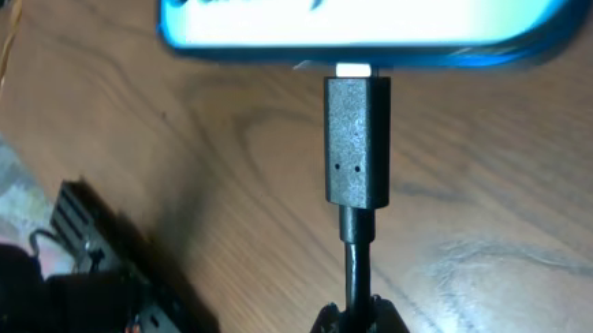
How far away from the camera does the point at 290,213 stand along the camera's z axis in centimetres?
33.9

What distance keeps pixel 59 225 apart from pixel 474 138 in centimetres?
48.8

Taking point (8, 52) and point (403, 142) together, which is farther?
point (8, 52)

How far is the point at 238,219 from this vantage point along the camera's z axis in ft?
1.238

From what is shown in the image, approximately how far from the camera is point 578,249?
0.678 ft

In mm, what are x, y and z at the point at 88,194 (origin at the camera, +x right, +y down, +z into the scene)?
(-244, 34, 553)

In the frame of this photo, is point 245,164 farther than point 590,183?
Yes

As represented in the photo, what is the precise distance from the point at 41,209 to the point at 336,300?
81.8 cm

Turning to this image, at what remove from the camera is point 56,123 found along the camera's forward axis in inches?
25.22

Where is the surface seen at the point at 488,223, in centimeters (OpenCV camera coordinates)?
(10.8, 3.2, 23.8)

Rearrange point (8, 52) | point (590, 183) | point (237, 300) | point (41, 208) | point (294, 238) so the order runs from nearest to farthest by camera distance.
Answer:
point (590, 183) → point (294, 238) → point (237, 300) → point (8, 52) → point (41, 208)

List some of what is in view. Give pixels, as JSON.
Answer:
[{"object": "charger cable", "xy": [357, 262]}]

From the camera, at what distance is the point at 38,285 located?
35.8 centimetres

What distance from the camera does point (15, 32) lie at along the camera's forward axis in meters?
0.790

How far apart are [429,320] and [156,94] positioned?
0.360 metres

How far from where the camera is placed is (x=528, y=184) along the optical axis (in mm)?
226

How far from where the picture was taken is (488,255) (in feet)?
0.774

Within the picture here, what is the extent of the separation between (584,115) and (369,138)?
0.615 ft
